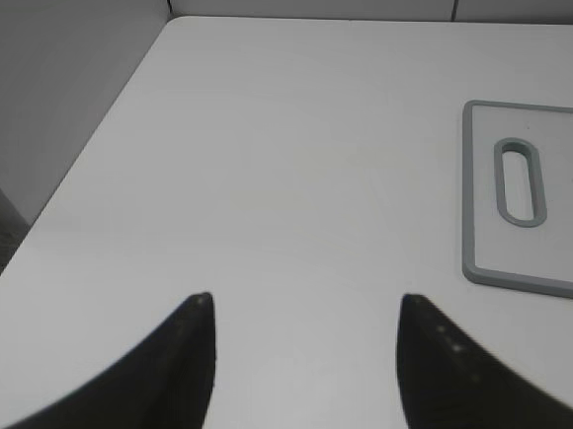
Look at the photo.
Seen from the camera, of the point at (539, 86) and the point at (387, 291) the further one is the point at (539, 86).
Seen from the camera, of the point at (216, 257) and the point at (332, 136) the further one is the point at (332, 136).
Seen from the camera, of the point at (11, 27) and the point at (415, 408) the further one is the point at (11, 27).
Looking through the camera, the point at (523, 172) is about 461 millimeters away.
